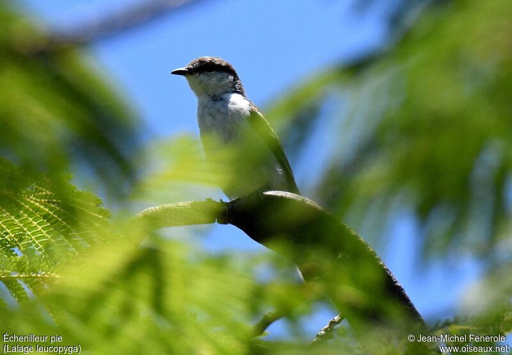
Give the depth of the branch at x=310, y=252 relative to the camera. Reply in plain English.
The picture puts the branch at x=310, y=252 at a depth of 49.9 cm.
